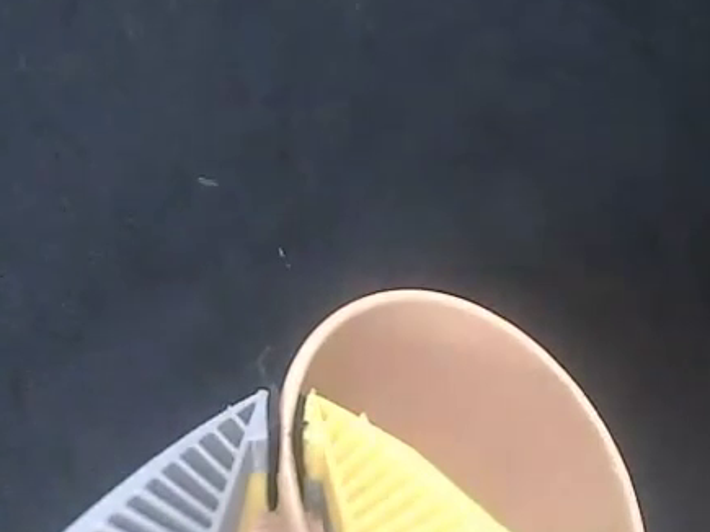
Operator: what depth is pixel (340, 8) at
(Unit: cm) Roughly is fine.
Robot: approximately 19 centimeters
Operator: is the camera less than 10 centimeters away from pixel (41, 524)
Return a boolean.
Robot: false
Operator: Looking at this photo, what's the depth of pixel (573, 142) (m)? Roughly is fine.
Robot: approximately 0.19 meters
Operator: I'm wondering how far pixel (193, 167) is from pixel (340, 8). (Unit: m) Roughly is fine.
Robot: approximately 0.05 meters
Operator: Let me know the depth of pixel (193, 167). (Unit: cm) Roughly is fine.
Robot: approximately 19 centimeters
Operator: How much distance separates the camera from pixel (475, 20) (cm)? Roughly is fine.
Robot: approximately 18 centimeters
